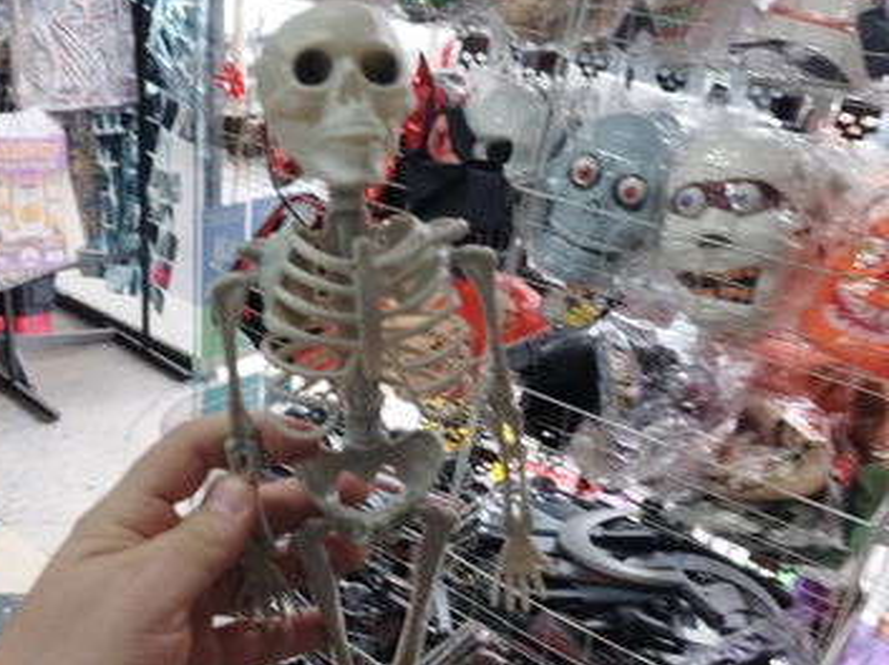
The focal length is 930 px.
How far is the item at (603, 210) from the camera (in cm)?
141.2
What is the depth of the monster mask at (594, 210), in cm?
141.2
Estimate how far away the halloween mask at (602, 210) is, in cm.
141.2
